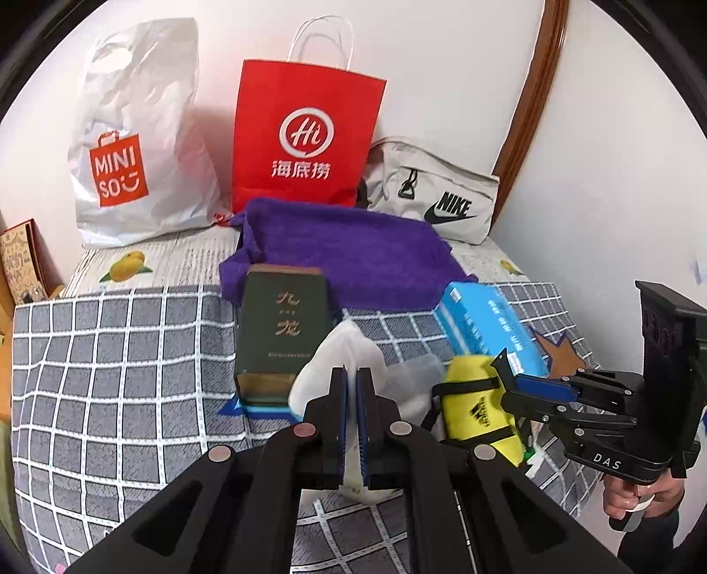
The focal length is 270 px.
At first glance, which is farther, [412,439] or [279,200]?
[279,200]

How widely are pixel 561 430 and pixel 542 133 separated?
2.684ft

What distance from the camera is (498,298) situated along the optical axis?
0.325 m

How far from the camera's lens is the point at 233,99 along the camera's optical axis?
0.357 m

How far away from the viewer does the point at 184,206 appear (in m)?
0.322

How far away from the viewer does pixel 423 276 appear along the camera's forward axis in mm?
414

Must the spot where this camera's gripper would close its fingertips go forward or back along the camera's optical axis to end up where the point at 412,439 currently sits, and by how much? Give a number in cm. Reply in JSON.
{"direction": "back", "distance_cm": 5.7}

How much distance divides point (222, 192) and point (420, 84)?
48.5 cm

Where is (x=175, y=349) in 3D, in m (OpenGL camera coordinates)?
(-0.170, -0.041, -0.225)

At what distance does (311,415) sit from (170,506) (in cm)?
5.6

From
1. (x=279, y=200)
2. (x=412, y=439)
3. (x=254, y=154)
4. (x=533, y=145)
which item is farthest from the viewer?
(x=533, y=145)

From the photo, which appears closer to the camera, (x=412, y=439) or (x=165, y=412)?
(x=412, y=439)

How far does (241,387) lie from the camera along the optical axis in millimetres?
193

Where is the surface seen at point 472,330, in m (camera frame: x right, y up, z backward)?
(0.141, -0.027, -0.288)

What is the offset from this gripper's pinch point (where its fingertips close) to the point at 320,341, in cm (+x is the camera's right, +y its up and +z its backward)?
(-2.2, 0.8, -7.8)

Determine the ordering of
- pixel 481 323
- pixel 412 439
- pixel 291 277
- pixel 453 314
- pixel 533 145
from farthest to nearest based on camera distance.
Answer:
pixel 533 145, pixel 453 314, pixel 481 323, pixel 291 277, pixel 412 439

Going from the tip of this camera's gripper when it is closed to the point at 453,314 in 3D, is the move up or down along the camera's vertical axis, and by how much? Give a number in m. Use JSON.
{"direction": "up", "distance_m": 0.026}

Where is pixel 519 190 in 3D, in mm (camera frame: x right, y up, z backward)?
(516, 352, -648)

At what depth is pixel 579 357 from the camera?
0.369 m

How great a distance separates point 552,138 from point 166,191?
902mm

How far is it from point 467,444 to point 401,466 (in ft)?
0.426

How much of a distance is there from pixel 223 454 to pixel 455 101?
0.755 metres

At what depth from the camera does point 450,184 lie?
489mm

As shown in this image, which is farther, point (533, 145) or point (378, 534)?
point (533, 145)

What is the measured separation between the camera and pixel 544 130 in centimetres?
50.4

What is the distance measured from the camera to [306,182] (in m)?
0.423

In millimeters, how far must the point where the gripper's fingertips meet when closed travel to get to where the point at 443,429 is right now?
111
